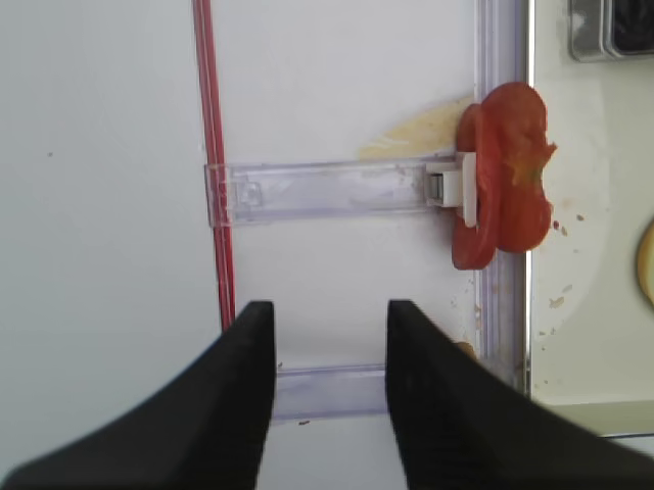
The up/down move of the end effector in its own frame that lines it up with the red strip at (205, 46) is 2.3 in up.
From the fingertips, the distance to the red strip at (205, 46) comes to 9.1 in.
